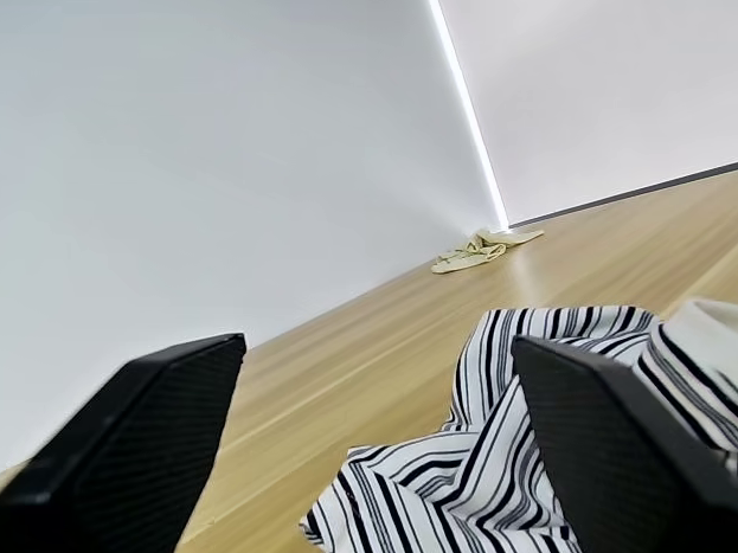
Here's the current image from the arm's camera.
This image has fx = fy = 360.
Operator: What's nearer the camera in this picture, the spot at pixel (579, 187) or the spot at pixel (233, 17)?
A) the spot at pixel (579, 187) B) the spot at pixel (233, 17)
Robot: B)
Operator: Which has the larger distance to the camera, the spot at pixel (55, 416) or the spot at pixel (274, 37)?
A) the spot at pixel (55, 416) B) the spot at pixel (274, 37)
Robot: B)
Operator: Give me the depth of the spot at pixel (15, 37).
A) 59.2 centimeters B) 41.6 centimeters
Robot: A)
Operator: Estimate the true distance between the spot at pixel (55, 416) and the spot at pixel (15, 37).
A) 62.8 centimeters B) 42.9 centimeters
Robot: A)
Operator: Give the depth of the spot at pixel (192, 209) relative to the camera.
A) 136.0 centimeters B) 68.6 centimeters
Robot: B)
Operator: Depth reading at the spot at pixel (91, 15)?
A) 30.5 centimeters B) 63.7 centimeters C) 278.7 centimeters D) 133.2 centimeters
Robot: B)
